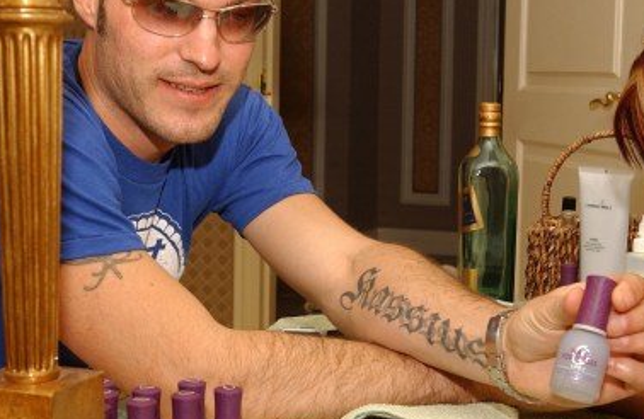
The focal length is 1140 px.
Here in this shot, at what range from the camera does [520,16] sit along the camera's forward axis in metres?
3.85

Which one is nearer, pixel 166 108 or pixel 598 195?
pixel 166 108

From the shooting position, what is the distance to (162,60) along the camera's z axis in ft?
4.46

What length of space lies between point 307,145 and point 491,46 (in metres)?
1.52

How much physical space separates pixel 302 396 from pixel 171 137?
0.43 m

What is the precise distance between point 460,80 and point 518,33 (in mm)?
4518

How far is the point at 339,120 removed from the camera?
8370 mm

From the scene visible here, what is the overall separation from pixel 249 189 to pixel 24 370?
1.02 metres

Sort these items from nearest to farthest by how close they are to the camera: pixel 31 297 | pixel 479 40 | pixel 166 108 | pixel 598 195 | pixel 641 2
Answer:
pixel 31 297 → pixel 166 108 → pixel 598 195 → pixel 641 2 → pixel 479 40

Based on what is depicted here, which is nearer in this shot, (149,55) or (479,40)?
(149,55)

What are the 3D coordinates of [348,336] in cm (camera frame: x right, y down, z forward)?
(3, 17, 149)

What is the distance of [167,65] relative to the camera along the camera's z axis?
1.36m

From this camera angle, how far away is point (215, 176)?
1660mm

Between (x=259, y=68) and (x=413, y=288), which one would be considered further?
(x=259, y=68)

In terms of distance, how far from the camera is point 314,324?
1647mm

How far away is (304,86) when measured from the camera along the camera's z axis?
853 cm

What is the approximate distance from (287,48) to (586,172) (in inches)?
269

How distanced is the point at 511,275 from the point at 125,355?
0.98 m

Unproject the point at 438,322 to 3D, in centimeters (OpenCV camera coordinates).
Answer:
(13, 13, 128)

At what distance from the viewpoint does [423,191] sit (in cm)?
861

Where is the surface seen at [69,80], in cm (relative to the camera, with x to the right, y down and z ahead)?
(-32, -16, 141)

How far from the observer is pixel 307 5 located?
8339 millimetres

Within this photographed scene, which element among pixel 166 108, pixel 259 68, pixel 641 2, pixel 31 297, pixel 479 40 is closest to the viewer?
pixel 31 297
